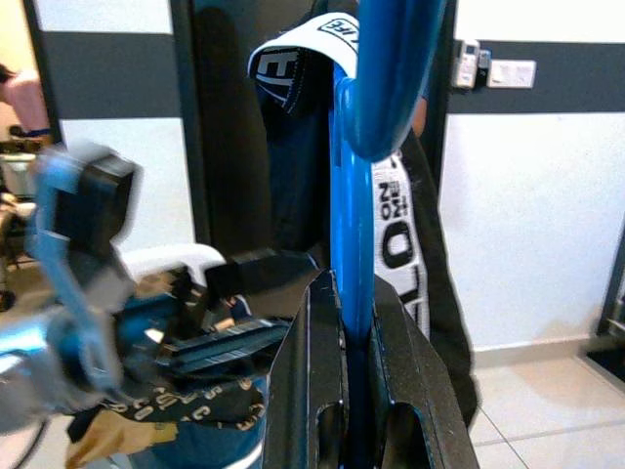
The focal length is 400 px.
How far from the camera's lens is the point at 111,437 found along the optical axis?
0.528 meters

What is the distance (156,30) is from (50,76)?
28.3cm

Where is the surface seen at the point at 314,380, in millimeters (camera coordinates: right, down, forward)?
(0, 25, 65)

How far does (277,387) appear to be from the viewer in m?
0.068

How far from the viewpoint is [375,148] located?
0.225 feet

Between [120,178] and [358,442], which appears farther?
[120,178]

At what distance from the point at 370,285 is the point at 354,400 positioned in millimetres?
22

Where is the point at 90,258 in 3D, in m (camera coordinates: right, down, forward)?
(-0.108, 0.015, 0.188)

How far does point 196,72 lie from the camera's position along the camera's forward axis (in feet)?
3.183

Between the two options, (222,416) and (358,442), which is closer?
(358,442)

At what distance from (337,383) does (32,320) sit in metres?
0.227

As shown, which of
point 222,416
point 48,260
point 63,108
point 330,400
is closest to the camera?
point 330,400

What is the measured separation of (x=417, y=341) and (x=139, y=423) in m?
0.565

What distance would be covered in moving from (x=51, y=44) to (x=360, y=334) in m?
1.155

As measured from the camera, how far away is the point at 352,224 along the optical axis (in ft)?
0.255

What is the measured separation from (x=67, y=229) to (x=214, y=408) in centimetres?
42.0

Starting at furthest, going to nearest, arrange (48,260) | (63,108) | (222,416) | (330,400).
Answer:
1. (63,108)
2. (222,416)
3. (48,260)
4. (330,400)

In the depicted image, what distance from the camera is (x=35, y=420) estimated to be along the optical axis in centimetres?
22.8

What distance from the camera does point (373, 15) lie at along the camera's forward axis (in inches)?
2.49

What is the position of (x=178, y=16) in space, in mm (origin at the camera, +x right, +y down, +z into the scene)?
(-319, -502, 925)

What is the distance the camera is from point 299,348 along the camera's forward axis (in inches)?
2.80

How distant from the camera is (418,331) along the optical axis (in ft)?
0.252
